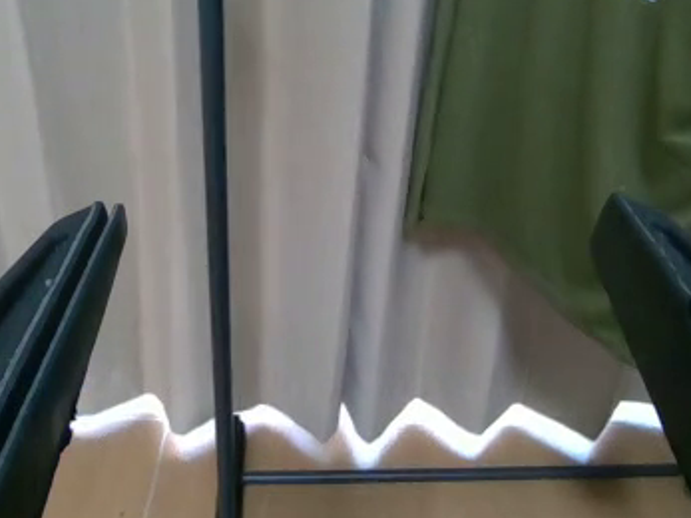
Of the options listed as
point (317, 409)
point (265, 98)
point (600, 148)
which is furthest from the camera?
point (317, 409)

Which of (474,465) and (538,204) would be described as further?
(474,465)

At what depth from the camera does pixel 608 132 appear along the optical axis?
24.26 inches

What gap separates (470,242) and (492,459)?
388 mm

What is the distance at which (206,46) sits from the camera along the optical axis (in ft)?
1.83

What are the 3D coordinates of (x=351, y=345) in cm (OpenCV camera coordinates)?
(0.7, 12.8, 97.0)

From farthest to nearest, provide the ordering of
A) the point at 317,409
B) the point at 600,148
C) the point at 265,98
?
the point at 317,409
the point at 265,98
the point at 600,148

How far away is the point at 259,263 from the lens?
94.6 centimetres

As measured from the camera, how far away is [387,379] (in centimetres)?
100.7

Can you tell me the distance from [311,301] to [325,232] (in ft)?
0.40

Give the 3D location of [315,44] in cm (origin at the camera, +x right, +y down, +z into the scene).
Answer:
(-3.5, -24.5, 74.4)

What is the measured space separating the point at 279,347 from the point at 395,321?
0.19 metres

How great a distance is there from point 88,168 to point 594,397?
32.35 inches

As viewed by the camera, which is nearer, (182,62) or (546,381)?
(182,62)

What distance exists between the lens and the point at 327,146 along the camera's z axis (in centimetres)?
79.9

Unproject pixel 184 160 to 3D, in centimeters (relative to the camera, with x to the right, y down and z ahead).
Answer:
(-20.3, -12.4, 81.1)

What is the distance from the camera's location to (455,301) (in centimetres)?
97.0

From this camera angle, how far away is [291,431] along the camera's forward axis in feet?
3.54

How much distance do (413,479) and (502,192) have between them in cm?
50.1

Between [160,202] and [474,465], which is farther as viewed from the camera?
[474,465]

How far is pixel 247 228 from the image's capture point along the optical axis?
0.91m

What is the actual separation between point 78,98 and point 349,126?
0.33 meters

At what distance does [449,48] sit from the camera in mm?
728
